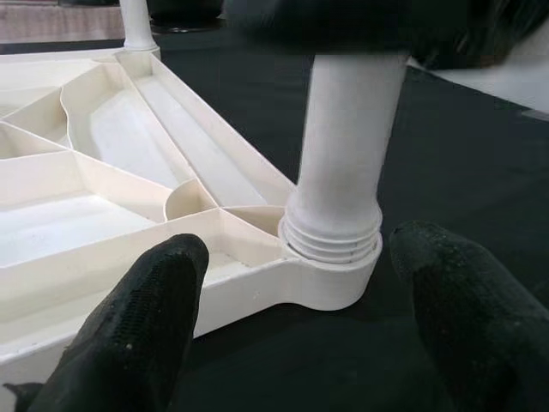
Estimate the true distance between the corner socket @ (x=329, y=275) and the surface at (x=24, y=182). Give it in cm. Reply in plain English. Straight-line distance, the corner socket @ (x=329, y=275) to the surface at (x=24, y=182): 18.6 centimetres.
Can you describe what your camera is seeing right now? Two dark gripper fingers are near a white plastic post standing in the corner of a ribbed, off-white plastic frame on a black surface, with another white post in the background.
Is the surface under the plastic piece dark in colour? Yes, the surface beneath it is black.
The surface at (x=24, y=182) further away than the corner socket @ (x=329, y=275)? Yes
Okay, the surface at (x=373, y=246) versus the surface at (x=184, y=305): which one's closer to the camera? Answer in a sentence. In this photo, of the surface at (x=373, y=246) and the surface at (x=184, y=305), the one closer to the camera is the surface at (x=184, y=305).
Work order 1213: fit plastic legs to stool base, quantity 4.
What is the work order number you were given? The work order number is 1213.
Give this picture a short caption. White post in a ribbed plastic frame's corner
